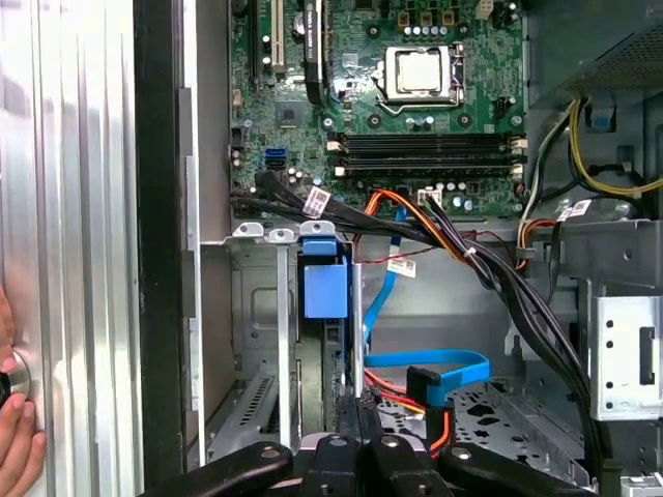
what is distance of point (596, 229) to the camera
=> 9.6 in
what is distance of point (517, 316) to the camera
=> 9.7 in
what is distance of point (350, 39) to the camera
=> 13.4 in
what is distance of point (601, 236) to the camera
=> 9.6 in
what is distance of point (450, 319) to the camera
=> 14.3 in
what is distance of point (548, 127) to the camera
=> 13.7 in
